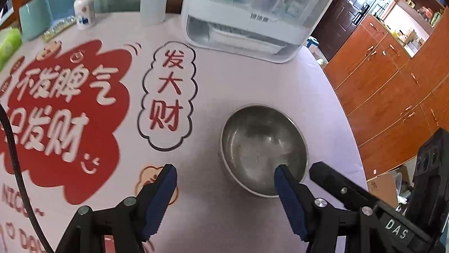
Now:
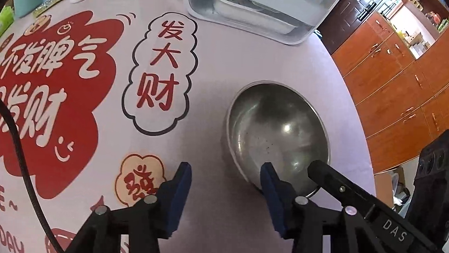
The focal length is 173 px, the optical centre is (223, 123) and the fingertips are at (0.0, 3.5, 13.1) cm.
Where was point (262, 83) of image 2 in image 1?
[249, 106]
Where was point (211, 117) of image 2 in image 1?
[210, 134]
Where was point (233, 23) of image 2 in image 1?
[227, 48]
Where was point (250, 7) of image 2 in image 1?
[240, 34]
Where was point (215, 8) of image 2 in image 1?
[210, 36]
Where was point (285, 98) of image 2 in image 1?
[269, 116]
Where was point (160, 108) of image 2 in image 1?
[169, 129]
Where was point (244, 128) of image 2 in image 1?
[237, 142]
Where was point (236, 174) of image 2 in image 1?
[231, 180]
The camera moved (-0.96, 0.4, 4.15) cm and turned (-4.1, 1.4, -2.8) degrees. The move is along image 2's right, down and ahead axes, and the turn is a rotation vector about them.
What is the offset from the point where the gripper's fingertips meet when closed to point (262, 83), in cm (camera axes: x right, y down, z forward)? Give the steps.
Same point in image 1: (249, 106)
Lens distortion: too large to triangulate
Depth by eye ≈ 15.6 cm
Right of the camera ≈ 3.7 cm
Down from the camera ≈ -3.7 cm
From the fingertips = (right, down, depth) - fingertips = (3.7, -3.7, 15.6) - (0.0, 3.5, 13.1) = (3.7, -7.2, 2.5) cm
Between the fingers? no
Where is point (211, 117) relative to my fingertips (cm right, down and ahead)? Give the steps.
Same point in image 1: (210, 134)
Lens distortion: small
With the camera's turn undone = (210, 134) rotated by (4.1, -1.4, 2.8) degrees = (206, 121)
Shift in x = 206 - 211 = -5 px, too small to triangulate
Depth by eye ≈ 17.5 cm
Right of the camera = (x - centre x) × depth / focal length = (211 - 223) × 17.5 / 173 = -1.2 cm
Down from the camera = (y - centre y) × depth / focal length = (117 - 123) × 17.5 / 173 = -0.6 cm
From the fingertips = (right, down, depth) - fingertips = (-1.2, -0.6, 17.5) - (0.0, 3.5, 13.1) = (-1.2, -4.1, 4.4) cm
Between the fingers? no
